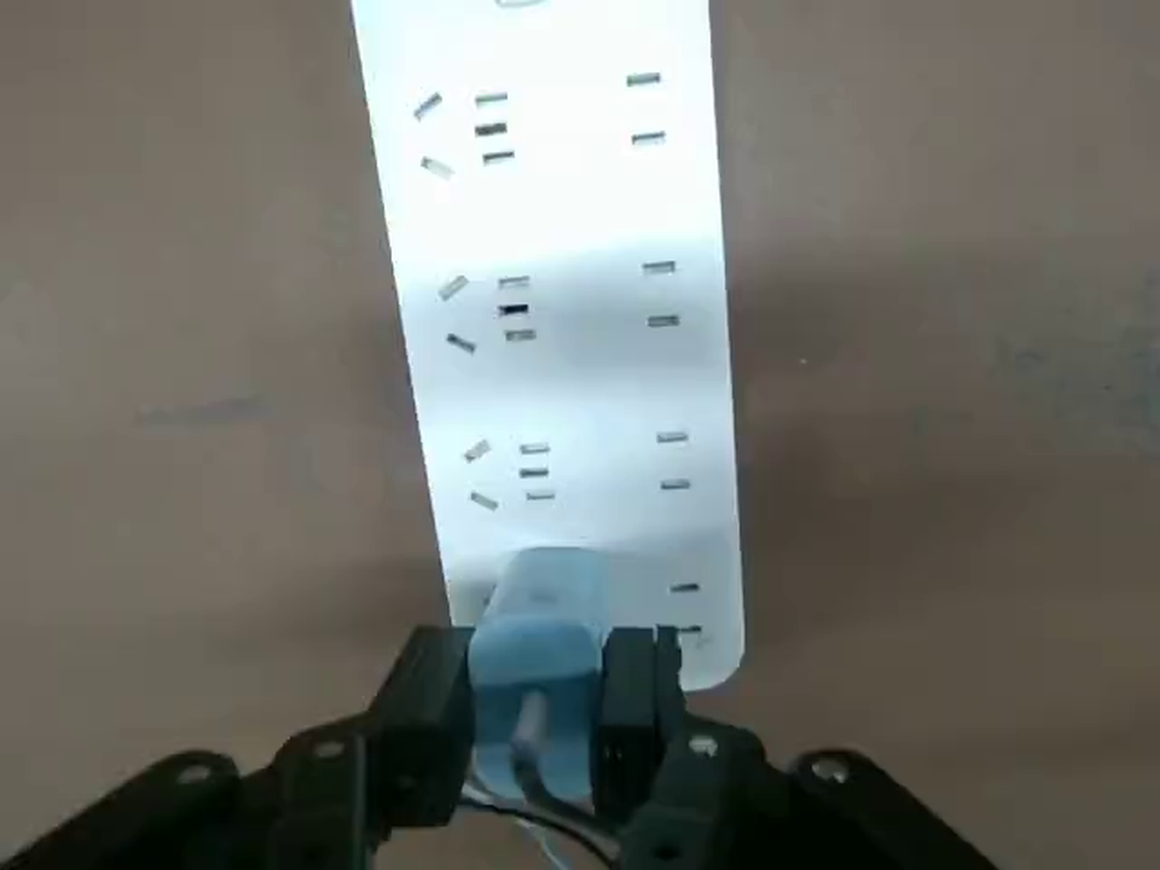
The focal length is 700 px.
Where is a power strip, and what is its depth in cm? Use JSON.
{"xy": [551, 328], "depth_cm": 17.2}
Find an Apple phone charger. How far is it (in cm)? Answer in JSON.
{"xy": [537, 651], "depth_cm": 13.3}
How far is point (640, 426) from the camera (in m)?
0.176
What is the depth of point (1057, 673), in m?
0.211
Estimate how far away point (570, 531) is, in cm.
18.4
